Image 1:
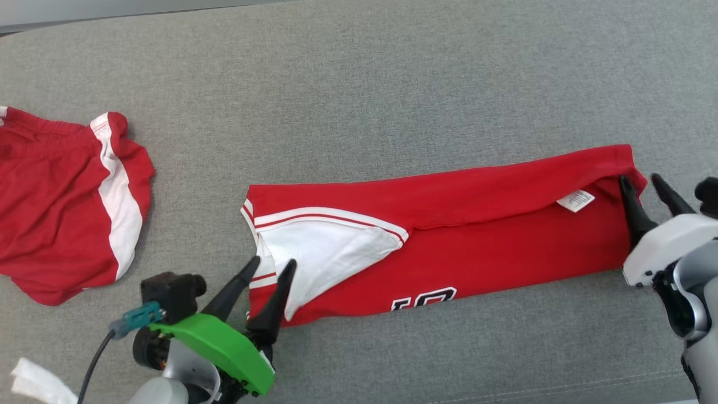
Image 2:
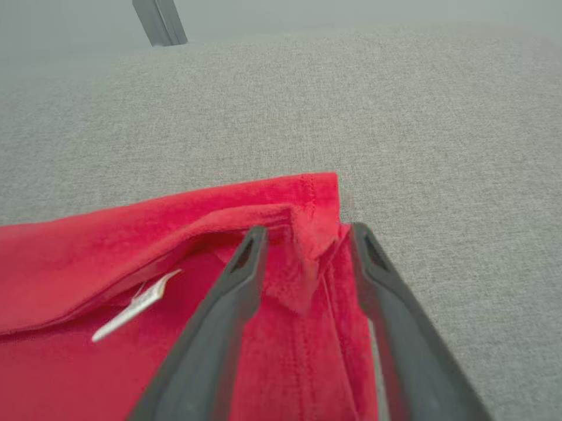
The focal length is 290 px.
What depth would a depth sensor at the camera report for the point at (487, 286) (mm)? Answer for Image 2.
134

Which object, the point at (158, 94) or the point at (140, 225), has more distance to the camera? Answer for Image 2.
point at (158, 94)

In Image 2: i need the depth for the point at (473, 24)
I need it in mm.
290

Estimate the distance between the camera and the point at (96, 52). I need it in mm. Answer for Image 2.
586

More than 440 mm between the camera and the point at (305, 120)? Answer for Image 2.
No.

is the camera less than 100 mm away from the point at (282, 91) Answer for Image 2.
No.

